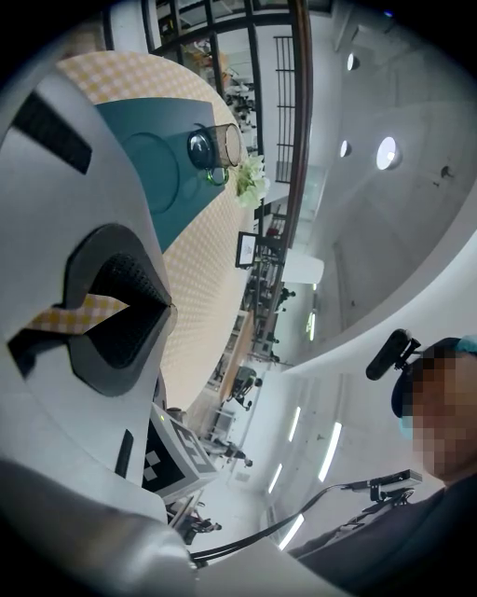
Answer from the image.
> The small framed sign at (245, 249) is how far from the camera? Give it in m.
0.6
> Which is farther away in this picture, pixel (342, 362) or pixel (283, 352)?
pixel (283, 352)
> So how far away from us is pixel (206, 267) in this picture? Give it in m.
0.4
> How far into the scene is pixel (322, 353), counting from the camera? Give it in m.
2.3
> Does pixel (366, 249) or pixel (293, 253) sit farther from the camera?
pixel (366, 249)
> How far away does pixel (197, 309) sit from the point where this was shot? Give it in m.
0.4
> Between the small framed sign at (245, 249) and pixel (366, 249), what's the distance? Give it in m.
4.0
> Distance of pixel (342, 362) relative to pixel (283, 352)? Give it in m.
2.8
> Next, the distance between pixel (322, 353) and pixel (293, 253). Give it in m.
2.4
